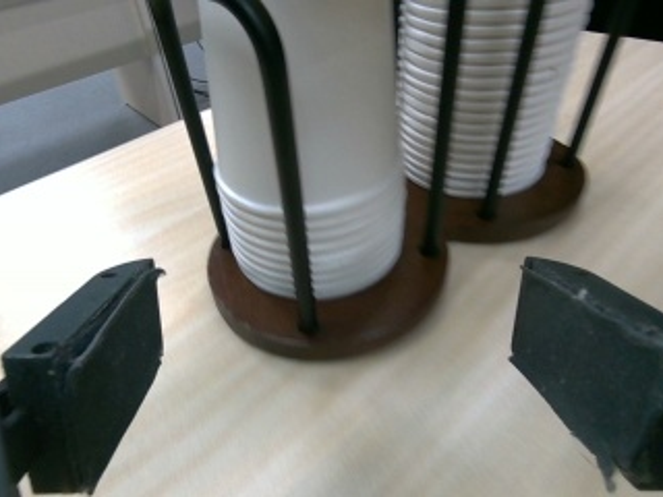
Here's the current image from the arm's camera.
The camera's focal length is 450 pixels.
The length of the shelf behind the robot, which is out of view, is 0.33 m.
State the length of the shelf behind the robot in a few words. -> 0.33 m
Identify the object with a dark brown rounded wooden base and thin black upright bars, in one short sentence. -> It is a holder for cups.
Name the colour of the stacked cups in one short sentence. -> The stacked cups are white.
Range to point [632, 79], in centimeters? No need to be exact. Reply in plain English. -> Roughly 34 cm from the viewpoint.
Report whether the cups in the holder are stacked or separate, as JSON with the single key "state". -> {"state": "stacked"}
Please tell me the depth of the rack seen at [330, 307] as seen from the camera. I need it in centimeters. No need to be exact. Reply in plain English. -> It's about 17 cm away.
